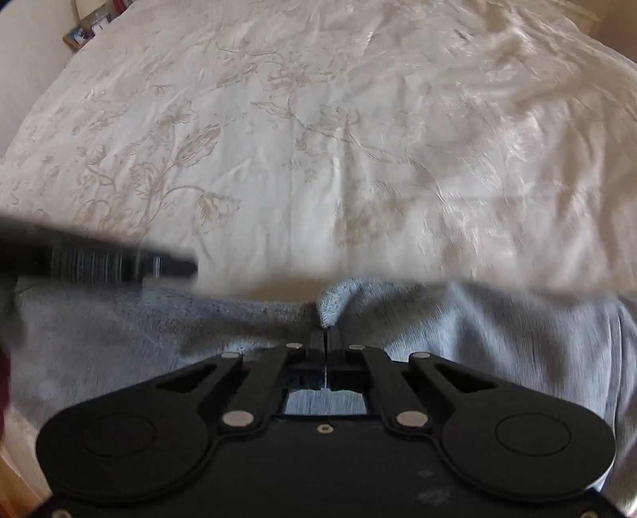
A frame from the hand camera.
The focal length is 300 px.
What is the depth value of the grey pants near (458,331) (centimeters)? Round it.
14 cm.
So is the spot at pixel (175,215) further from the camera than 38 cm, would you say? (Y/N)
N.
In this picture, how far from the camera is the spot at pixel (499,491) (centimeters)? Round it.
3 cm.
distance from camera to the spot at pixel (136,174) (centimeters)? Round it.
27 cm.
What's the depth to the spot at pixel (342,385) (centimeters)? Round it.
10 cm.
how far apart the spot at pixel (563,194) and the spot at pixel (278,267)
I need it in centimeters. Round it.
24 cm.
